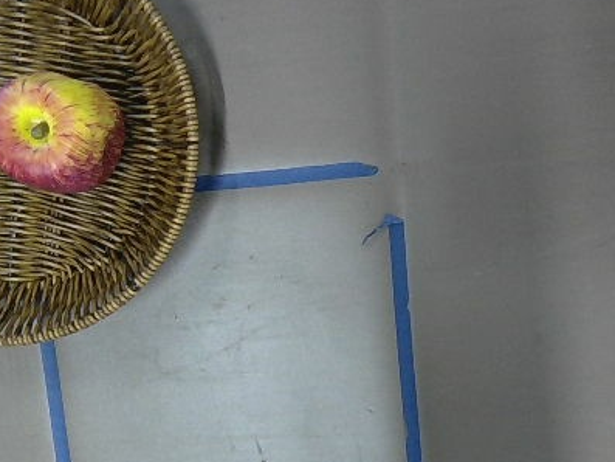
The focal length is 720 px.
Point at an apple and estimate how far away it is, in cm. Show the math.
Location: (56, 131)
Opposite edges: (38, 188), (70, 78)
Apparent size = √((70 - 38)² + (188 - 78)²) = 115 px
Real size ≈ 6.3 cm
Distance from the camera = focal length × real size / apparent size = 720 × 6.3 / 115 = 39.4 cm
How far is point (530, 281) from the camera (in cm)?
46.4
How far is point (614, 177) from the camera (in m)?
0.454
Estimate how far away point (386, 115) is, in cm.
45.2
